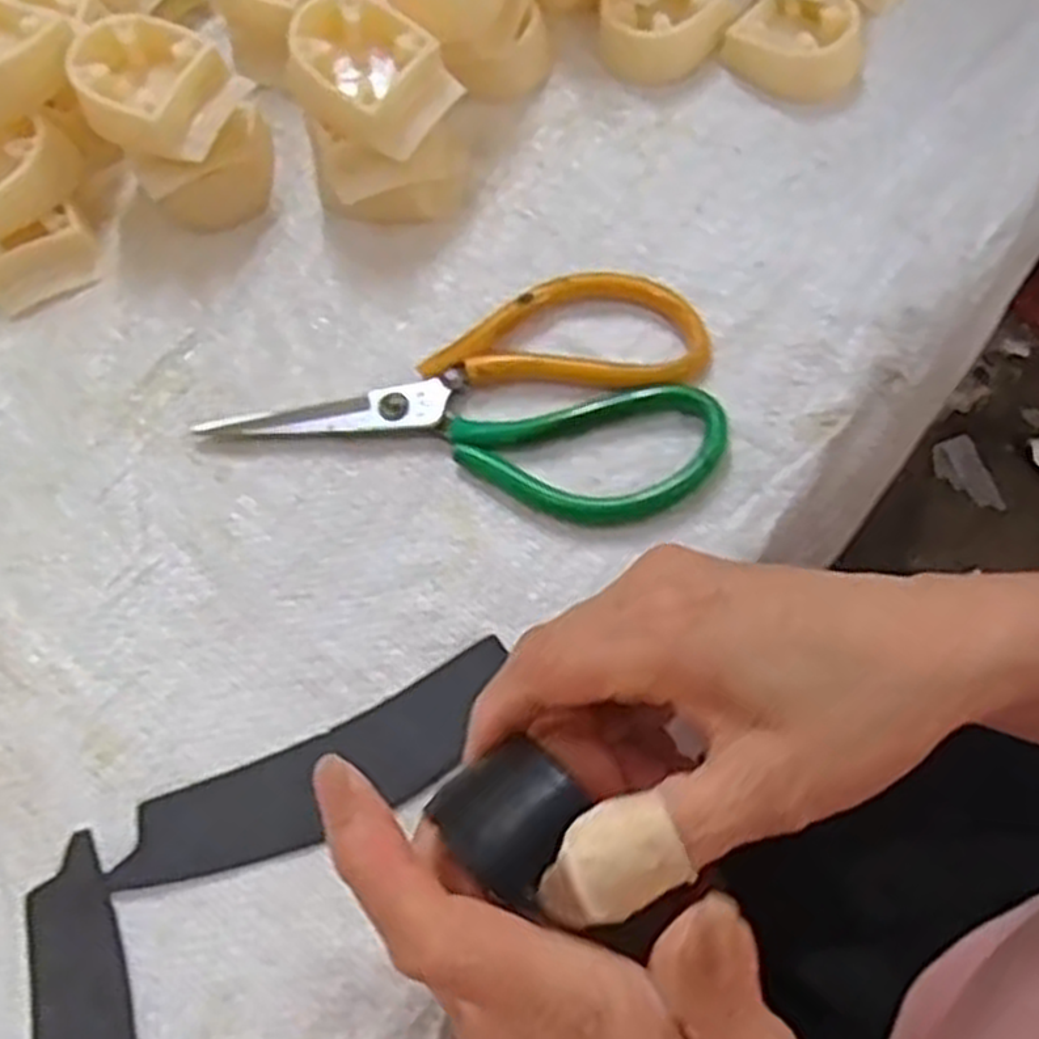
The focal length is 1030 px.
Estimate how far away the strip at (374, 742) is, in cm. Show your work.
Edges: (108, 875), (477, 695)
True span ≈ 13.7 cm
Span in the image = √((477 - 108)² + (875 - 695)²) = 411 px
Distance = focal length × true span / span in the image = 1030 × 13.7 / 411 = 34.3 cm
